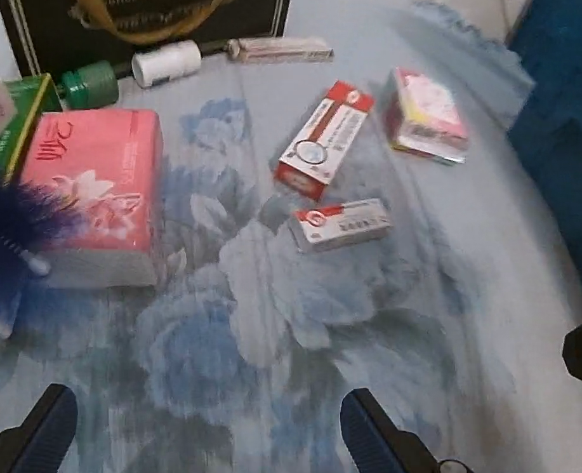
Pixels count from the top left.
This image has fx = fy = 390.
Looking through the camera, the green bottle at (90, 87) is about 27.3 centimeters away.
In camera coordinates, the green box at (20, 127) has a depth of 21.1 centimeters.
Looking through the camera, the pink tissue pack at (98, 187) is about 20.2 centimeters away.
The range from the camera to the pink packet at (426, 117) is 32.5 centimeters.
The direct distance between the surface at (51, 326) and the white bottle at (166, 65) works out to 24.1 centimeters.
